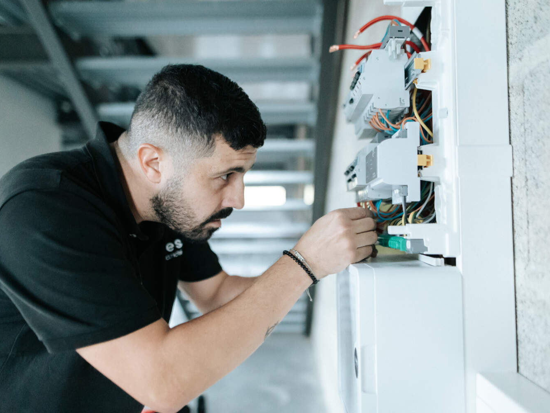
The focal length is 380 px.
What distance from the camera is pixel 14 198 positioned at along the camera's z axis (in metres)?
0.65

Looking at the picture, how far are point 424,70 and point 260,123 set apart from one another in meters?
0.37

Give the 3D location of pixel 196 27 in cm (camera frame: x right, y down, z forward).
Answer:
(-35, -79, 165)

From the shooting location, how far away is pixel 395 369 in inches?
24.1

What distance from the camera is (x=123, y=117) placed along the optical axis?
1920 millimetres

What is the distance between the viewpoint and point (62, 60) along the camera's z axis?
1606 mm

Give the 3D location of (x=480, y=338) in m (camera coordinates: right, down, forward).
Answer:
(0.33, 0.21, 0.61)

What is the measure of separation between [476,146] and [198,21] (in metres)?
1.40

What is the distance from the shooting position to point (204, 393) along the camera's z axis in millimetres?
2317

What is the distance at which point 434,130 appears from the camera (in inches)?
26.4

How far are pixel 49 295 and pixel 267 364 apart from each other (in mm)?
2360

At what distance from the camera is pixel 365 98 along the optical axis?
0.72m

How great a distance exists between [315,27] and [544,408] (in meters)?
1.57

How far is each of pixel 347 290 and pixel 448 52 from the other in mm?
458

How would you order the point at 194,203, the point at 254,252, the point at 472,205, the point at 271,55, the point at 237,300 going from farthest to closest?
the point at 271,55 → the point at 254,252 → the point at 194,203 → the point at 237,300 → the point at 472,205

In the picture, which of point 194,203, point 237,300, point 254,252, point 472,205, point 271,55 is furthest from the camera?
point 271,55

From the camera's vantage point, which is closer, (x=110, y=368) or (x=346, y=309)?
(x=110, y=368)

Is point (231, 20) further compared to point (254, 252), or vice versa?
point (254, 252)

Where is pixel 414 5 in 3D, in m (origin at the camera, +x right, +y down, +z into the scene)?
(0.25, -0.36, 0.67)

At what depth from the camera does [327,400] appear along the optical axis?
6.80 ft

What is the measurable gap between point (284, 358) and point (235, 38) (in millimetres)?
2631

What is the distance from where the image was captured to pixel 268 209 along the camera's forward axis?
7.01ft
